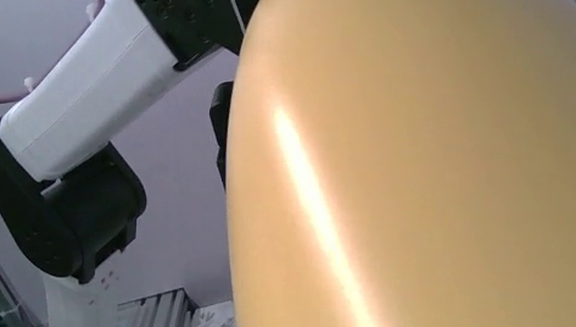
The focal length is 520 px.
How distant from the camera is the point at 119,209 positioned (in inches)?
16.67

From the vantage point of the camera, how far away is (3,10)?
73.6 cm

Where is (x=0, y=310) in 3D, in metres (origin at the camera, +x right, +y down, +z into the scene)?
(-0.513, 0.262, 0.917)

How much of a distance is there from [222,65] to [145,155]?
19.0 cm

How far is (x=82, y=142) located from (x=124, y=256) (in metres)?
0.589

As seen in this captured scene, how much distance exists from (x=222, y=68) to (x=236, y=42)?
21.15 inches

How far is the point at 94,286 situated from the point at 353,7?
1.441ft

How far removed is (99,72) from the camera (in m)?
0.307

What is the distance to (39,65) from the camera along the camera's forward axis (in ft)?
2.513

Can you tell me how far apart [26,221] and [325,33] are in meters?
0.375

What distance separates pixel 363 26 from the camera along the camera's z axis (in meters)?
0.082

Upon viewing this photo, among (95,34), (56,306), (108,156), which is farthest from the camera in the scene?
(56,306)

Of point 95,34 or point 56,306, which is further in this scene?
point 56,306

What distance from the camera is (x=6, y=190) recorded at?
38.1cm

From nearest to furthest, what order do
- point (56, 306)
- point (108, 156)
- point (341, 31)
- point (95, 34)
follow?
point (341, 31), point (95, 34), point (108, 156), point (56, 306)

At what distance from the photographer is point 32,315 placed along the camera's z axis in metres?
0.931

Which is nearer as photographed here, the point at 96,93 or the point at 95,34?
the point at 95,34

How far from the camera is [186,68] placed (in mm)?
275

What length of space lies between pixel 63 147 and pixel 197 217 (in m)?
0.521

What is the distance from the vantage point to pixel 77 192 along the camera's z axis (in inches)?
15.77

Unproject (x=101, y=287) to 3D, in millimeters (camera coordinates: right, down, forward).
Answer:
(-170, 113, 470)

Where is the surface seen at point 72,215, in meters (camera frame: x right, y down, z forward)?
(-0.162, 0.039, 0.392)

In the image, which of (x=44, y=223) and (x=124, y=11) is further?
(x=44, y=223)
